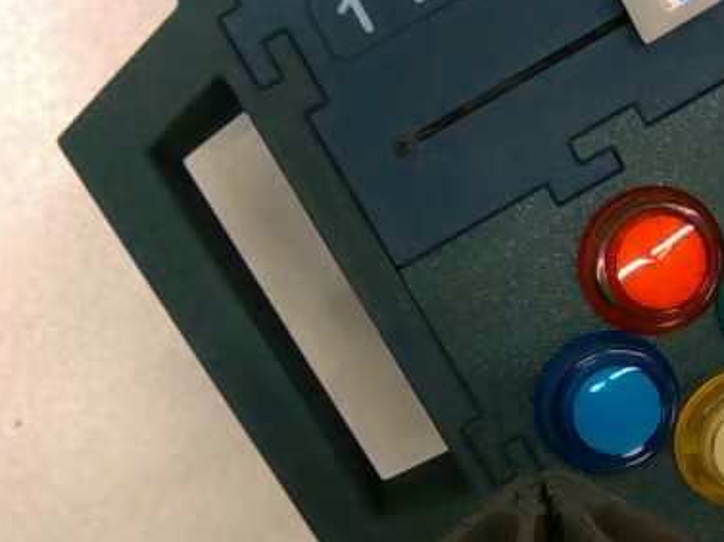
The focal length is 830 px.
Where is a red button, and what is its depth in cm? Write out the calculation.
Pixel: (653, 245)
Edge pixels: (651, 187), (651, 331)
Size in pixels = 331 − 187 = 144 px
Physical size ≈ 3.2 cm
Distance = focal length × physical size / size in pixels = 830 × 3.2 / 144 = 18.4 cm
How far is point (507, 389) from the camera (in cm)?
19.0
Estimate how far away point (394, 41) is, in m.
0.174
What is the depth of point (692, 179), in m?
0.184
